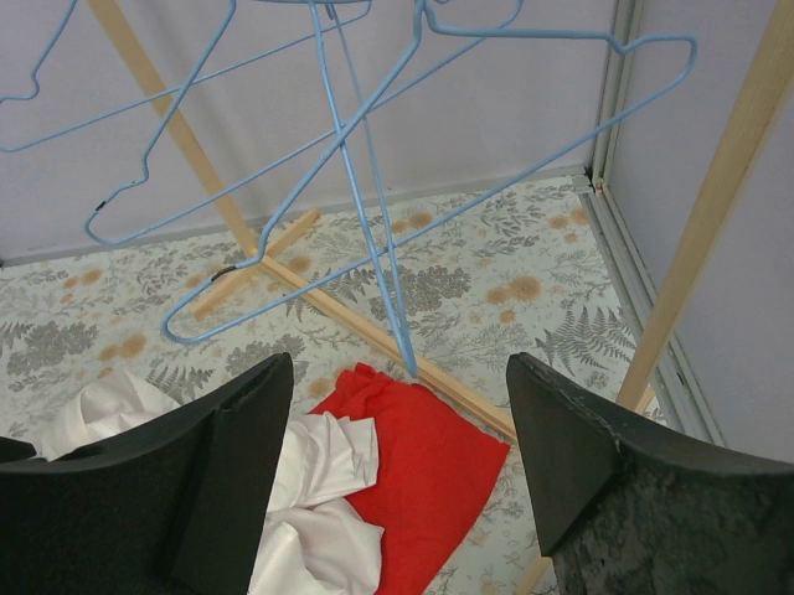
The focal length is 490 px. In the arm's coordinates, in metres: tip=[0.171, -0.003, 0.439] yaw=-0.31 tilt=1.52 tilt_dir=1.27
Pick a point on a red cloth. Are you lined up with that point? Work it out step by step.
Red cloth: at (422, 465)
Going straight down, the gripper lands at: (474, 575)
Error right in the image ≈ -0.049 m
Error up in the image ≈ 0.109 m
Image right, in the arm's axes = (cos(yaw), sin(yaw)) = (cos(-0.31), sin(-0.31)) = (0.952, -0.305)
Image up, in the arm's axes = (-sin(yaw), cos(yaw)) = (0.305, 0.952)
Move = error right × image right + error up × image up = -0.049 × (0.952, -0.305) + 0.109 × (0.305, 0.952) = (-0.013, 0.119) m
Goal = tip + move = (0.171, -0.003) + (-0.013, 0.119) = (0.158, 0.116) m
Length of the move = √((-0.013)² + 0.119²) = 0.120 m
Lined up (within 0.02 m)? 0.120 ≥ 0.02, so no
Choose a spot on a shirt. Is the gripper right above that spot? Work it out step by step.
Shirt: at (310, 496)
Going straight down, the gripper lands at: (474, 575)
Error right in the image ≈ -0.165 m
Error up in the image ≈ 0.071 m
Image right, in the arm's axes = (cos(yaw), sin(yaw)) = (cos(-0.31), sin(-0.31)) = (0.952, -0.305)
Image up, in the arm's axes = (-sin(yaw), cos(yaw)) = (0.305, 0.952)
Move = error right × image right + error up × image up = -0.165 × (0.952, -0.305) + 0.071 × (0.305, 0.952) = (-0.135, 0.118) m
Goal = tip + move = (0.171, -0.003) + (-0.135, 0.118) = (0.036, 0.115) m
Length of the move = √((-0.135)² + 0.118²) = 0.179 m
Lined up (within 0.02 m)? 0.179 ≥ 0.02, so no
